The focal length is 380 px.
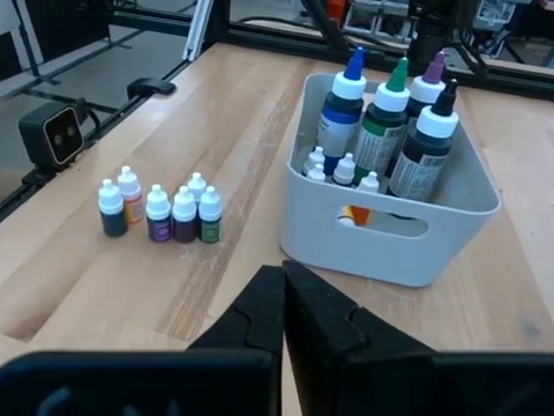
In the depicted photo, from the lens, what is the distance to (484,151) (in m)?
0.47

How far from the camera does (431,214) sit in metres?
0.24

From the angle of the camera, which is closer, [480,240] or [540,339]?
[540,339]

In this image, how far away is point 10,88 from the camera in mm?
2082

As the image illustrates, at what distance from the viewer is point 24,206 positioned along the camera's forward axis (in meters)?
0.30

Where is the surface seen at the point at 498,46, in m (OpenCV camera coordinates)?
(1.098, -0.805, 1.959)

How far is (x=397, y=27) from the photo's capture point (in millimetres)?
2025

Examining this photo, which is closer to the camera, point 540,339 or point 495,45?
point 540,339

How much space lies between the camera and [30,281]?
0.24 meters

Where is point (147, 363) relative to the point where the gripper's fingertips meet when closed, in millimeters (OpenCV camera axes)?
(-13, -4, -75)

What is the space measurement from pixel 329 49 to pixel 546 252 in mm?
453

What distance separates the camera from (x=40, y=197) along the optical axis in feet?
1.01

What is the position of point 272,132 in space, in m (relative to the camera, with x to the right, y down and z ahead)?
(-0.006, -0.089, 0.443)

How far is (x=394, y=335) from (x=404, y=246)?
0.21 metres

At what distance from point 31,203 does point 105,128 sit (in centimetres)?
13.9

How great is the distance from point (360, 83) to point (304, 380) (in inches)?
11.40

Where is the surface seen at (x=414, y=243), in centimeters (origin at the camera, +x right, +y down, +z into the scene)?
(9.1, 2.3, 25.7)

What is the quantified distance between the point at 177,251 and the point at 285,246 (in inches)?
3.30

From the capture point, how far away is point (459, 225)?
0.788ft

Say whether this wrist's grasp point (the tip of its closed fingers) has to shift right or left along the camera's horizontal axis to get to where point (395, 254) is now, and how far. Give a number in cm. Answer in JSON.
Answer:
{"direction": "right", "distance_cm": 8.0}

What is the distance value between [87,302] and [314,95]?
0.908 feet

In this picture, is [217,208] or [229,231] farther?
[229,231]

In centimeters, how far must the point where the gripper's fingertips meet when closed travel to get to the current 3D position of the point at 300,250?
17.4

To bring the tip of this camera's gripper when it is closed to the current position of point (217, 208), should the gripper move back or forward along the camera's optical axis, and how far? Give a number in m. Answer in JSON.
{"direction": "forward", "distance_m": 0.167}

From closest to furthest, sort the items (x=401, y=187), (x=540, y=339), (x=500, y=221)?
(x=540, y=339)
(x=401, y=187)
(x=500, y=221)

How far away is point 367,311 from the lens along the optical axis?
75mm

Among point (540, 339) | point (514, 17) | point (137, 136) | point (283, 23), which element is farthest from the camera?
point (514, 17)
